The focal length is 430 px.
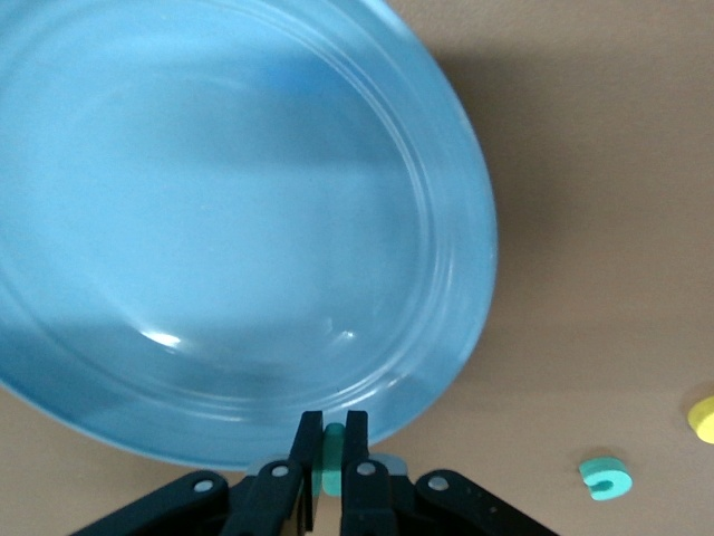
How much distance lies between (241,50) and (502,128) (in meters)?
0.083

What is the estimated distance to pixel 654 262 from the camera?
0.524 feet

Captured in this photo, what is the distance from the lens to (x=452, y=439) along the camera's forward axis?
214 millimetres

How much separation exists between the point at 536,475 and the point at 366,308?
142mm

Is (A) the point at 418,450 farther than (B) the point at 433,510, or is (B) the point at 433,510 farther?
(A) the point at 418,450

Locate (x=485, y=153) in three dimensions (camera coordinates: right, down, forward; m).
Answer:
(0.041, -0.039, 0.142)

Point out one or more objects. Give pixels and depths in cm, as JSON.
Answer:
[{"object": "small teal letter", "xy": [333, 457], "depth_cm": 14.5}, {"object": "blue plate", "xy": [134, 222], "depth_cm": 15.7}]

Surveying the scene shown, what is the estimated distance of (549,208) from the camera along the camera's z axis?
0.150 m

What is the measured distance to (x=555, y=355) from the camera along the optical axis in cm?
18.4

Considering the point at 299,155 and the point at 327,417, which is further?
the point at 327,417

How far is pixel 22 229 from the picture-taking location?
0.158m

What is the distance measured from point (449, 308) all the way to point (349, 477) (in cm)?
6.7

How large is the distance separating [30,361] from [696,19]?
10.17 inches

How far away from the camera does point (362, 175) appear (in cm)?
14.4

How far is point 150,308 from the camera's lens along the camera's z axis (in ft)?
0.577

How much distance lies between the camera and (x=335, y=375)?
186 millimetres

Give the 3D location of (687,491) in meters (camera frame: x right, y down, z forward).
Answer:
(0.174, 0.117, 0.229)

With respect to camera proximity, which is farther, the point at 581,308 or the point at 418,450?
the point at 418,450
